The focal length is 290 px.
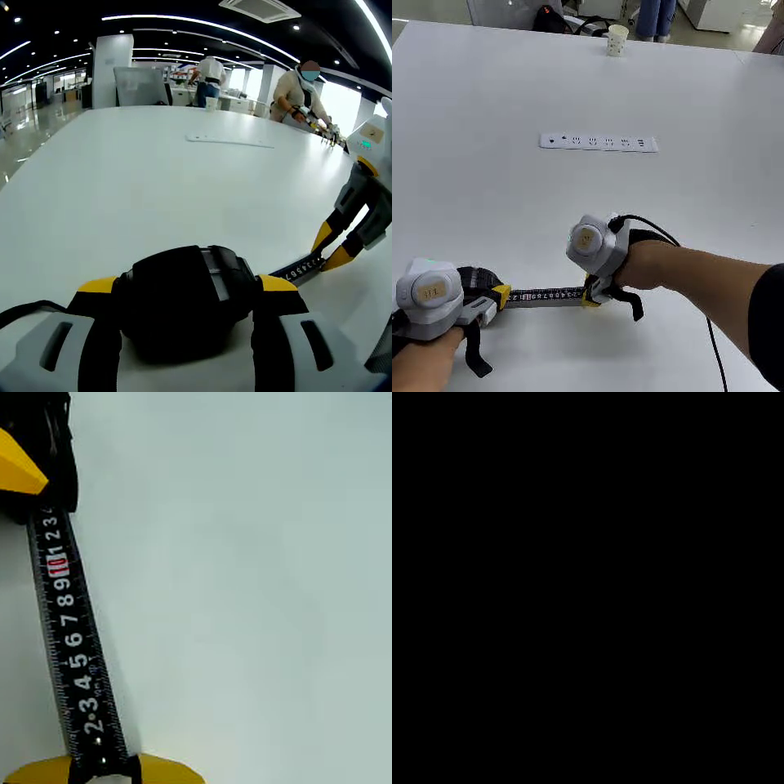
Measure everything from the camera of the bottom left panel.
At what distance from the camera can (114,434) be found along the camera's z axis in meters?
0.188

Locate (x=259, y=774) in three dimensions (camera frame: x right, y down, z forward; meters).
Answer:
(0.040, 0.093, 0.128)

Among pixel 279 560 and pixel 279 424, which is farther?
pixel 279 424

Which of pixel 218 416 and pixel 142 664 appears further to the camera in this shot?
pixel 218 416

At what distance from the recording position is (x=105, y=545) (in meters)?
0.154

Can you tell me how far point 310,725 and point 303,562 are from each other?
0.314 feet

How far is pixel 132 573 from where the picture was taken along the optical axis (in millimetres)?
151

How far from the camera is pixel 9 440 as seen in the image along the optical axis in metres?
0.102

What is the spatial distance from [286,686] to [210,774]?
0.198ft

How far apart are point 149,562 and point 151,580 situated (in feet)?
0.035

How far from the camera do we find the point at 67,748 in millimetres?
106

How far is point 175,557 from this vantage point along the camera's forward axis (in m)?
0.160

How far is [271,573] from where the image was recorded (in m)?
0.170

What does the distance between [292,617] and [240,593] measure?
1.38 inches

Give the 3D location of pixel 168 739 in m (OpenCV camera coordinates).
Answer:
(-0.010, 0.071, 0.125)

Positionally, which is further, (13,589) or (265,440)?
(265,440)

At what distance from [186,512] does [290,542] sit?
0.069 m

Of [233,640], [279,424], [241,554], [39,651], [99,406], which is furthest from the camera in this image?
[279,424]

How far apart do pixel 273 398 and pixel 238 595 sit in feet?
0.771

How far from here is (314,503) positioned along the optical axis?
204mm

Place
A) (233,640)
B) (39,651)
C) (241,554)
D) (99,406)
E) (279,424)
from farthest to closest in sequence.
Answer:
(279,424) > (99,406) > (241,554) > (233,640) > (39,651)

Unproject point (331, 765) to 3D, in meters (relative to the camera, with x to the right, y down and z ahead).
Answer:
(0.090, 0.098, 0.139)

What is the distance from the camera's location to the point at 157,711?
12.9 cm
